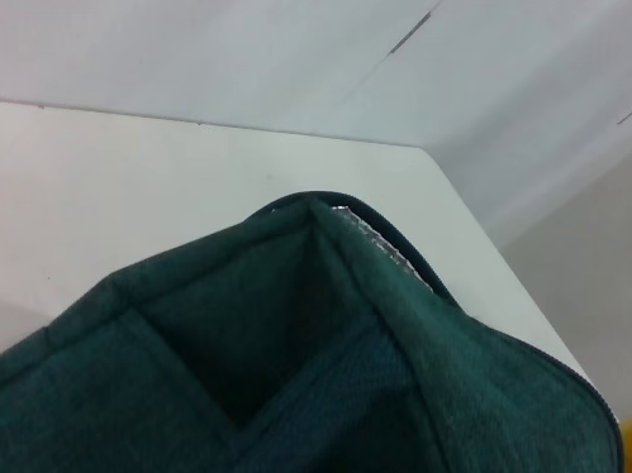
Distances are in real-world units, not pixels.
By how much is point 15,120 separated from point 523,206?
3.131 feet

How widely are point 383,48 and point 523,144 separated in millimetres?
441

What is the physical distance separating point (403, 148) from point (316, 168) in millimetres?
196

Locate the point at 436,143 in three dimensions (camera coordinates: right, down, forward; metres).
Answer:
(0.125, -0.097, 0.801)

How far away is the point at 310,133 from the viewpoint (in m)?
0.636

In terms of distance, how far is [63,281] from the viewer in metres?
0.367

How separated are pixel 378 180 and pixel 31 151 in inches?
14.23

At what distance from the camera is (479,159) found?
919mm

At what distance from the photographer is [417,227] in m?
0.707

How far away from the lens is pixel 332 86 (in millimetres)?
580

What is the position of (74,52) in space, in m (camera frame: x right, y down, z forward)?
(-0.125, -0.095, 0.408)

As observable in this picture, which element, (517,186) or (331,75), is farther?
(517,186)

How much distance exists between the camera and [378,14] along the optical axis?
51.9cm

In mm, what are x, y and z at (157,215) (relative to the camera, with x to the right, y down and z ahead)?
(-91, -12, 446)

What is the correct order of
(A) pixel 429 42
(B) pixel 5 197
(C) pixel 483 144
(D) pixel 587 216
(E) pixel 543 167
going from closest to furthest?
(B) pixel 5 197, (A) pixel 429 42, (C) pixel 483 144, (E) pixel 543 167, (D) pixel 587 216

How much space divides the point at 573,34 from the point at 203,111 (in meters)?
0.384

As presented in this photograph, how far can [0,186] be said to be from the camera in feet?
1.233

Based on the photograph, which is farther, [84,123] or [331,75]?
[331,75]

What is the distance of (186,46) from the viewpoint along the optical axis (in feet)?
1.476

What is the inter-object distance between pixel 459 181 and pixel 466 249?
217 mm

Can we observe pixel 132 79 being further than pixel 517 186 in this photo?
No

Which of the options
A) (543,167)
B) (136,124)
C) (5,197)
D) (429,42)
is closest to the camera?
(5,197)

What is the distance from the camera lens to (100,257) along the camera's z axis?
393 mm
